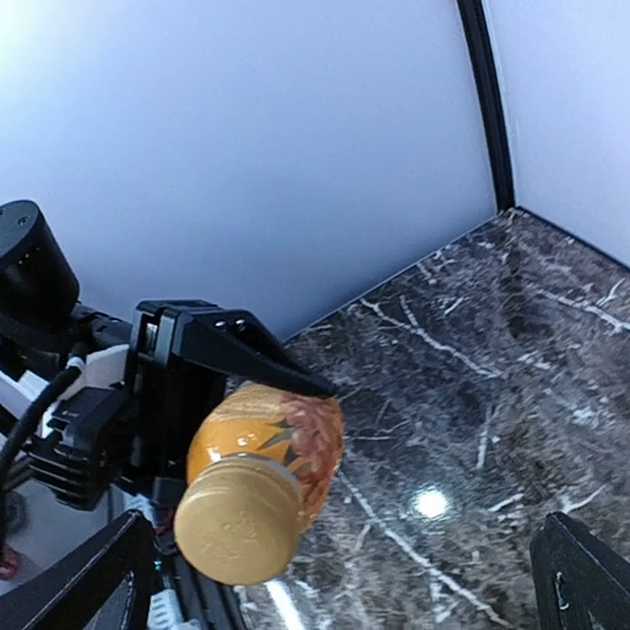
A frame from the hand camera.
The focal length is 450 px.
To come in line with the gripper, the orange bottle has to travel across the image to the right.
To align with the gripper, the cap at (239, 515) must be shifted in the image frame to the right.
